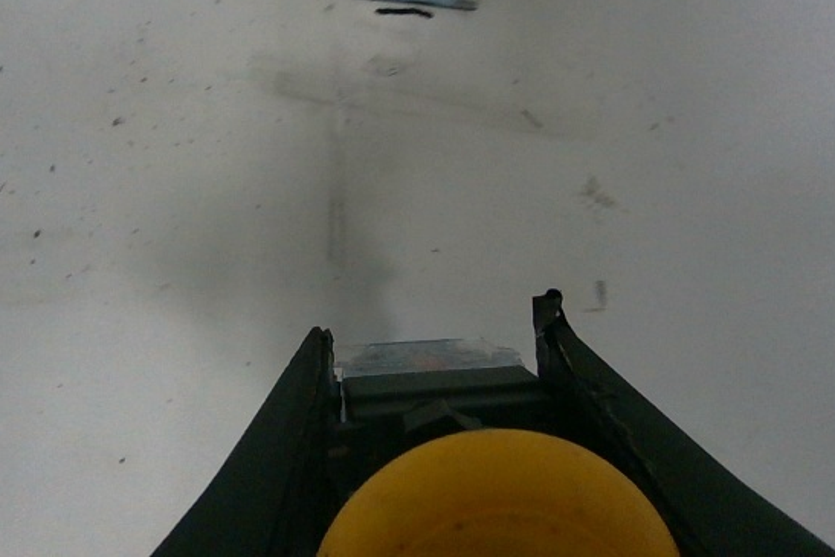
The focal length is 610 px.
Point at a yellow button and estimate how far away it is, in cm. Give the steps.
Pixel: (493, 504)
Edges: (354, 492), (643, 492)
Size in the image = 643 - 354 = 289 px
Actual size ≈ 2.9 cm
Depth = focal length × actual size / size in the image = 610 × 2.9 / 289 = 6.1 cm
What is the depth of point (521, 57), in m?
0.158
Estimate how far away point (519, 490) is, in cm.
6.0
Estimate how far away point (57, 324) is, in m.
0.147
